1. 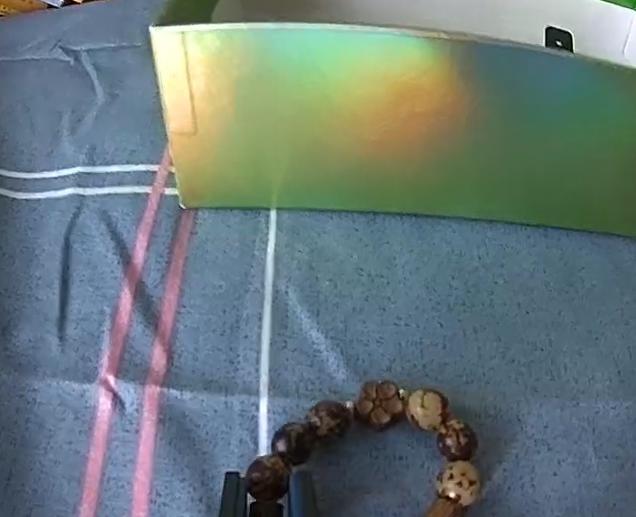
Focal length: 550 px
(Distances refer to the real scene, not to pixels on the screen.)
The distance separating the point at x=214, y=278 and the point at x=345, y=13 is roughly 225 mm.
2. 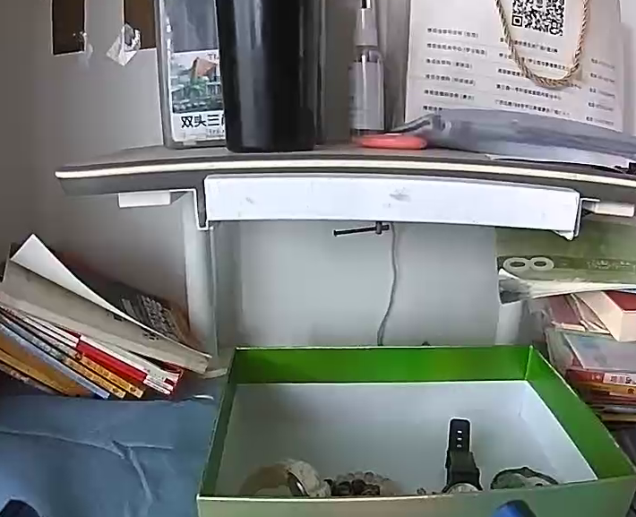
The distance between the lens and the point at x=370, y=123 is 477 mm.
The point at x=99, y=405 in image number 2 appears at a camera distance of 480 mm.
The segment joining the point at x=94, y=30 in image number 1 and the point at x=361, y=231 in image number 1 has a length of 238 mm.
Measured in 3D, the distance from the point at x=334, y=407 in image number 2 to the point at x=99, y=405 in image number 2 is 223 mm.
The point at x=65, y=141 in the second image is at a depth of 588 mm.
